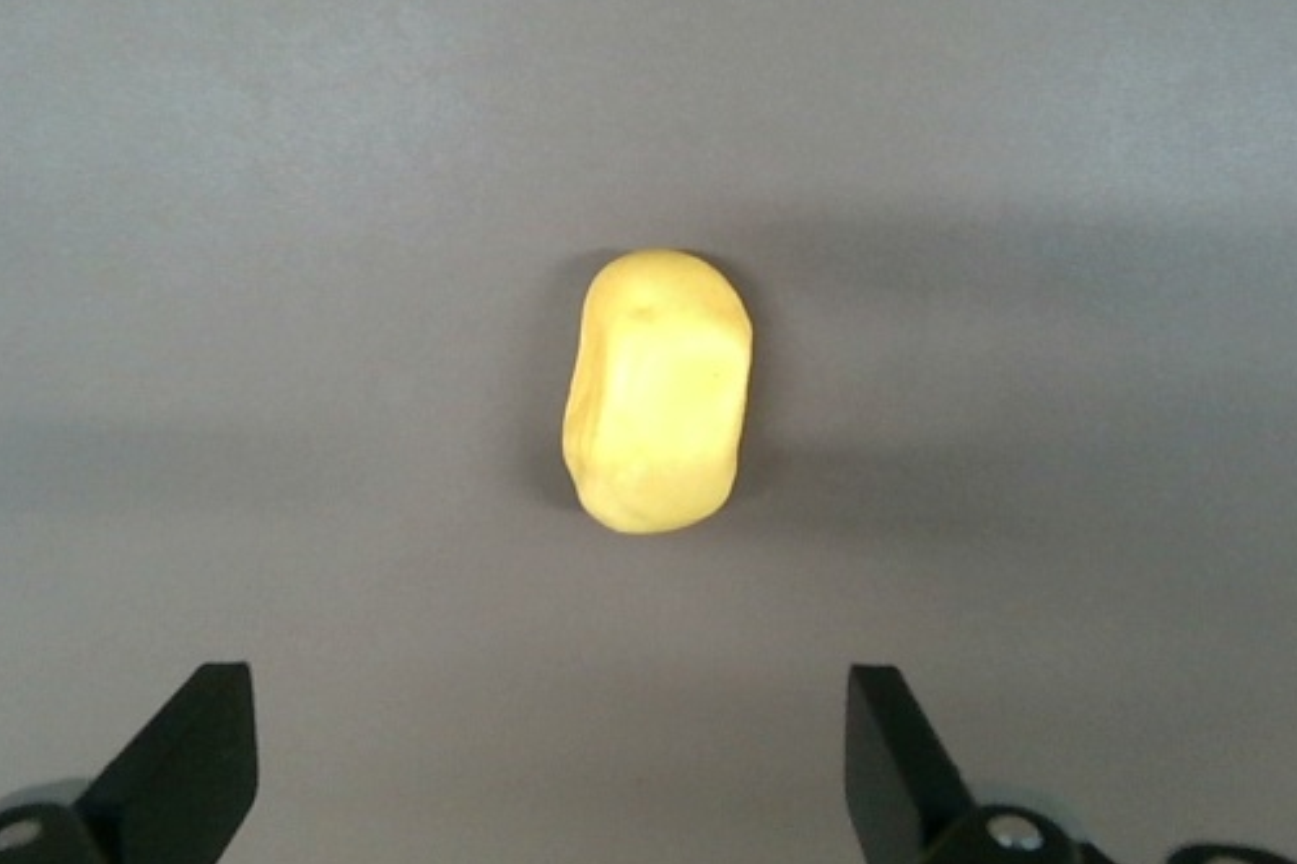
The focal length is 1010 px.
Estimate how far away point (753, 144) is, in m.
0.338
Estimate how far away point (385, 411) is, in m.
0.355
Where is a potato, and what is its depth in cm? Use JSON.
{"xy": [660, 393], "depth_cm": 30.3}
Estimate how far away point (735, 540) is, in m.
0.361
